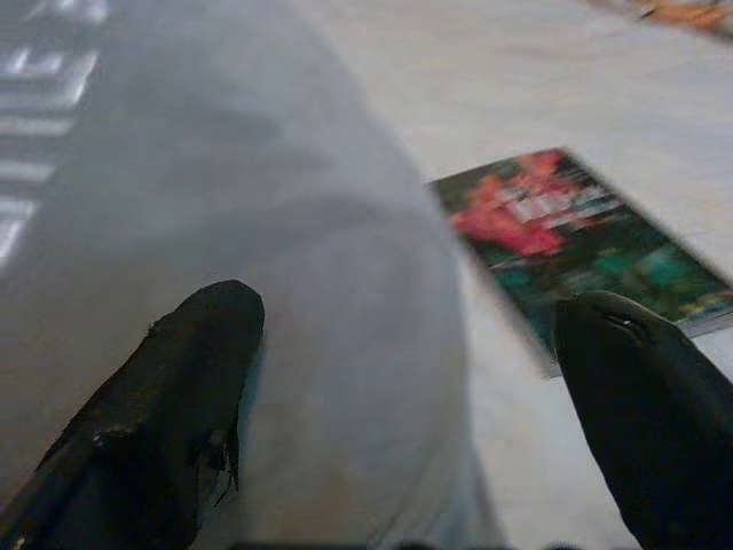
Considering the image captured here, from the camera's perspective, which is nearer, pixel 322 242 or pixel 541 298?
pixel 322 242

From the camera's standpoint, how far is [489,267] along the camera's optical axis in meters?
0.360

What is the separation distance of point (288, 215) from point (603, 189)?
0.378 meters

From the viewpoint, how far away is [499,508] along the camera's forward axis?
0.811 feet

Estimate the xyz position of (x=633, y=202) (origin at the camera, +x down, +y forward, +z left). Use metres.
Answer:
(-0.070, 0.434, -0.241)

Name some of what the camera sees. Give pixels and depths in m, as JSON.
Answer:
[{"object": "grey pillow", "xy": [230, 230], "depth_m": 0.132}]

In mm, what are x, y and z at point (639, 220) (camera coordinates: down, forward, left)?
(-48, 399, -226)

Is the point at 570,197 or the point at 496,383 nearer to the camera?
the point at 496,383

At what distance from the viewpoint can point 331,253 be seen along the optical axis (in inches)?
5.34

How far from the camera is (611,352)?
82 mm

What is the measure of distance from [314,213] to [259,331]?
64 mm

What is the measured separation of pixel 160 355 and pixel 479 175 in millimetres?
402

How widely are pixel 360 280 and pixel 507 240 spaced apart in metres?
0.268

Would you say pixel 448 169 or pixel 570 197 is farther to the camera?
pixel 448 169

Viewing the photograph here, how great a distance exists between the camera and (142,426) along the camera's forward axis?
65 millimetres

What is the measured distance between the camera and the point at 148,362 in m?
0.067

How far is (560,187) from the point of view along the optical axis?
0.425 m

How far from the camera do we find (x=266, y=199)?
0.460 feet
